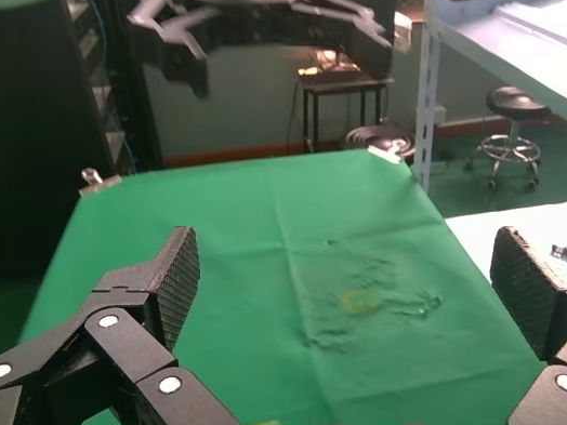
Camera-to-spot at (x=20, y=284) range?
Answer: It's roughly 2.23 metres from the lens.
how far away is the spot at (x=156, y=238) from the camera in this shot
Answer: Somewhere near 0.76 metres.
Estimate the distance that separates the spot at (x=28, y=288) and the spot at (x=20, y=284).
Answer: 0.05 metres or so.
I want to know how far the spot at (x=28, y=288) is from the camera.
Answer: Maybe 2.21 metres.
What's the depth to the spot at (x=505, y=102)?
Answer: Roughly 2.32 metres.
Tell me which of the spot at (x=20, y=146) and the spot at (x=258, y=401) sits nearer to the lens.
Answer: I'd say the spot at (x=258, y=401).
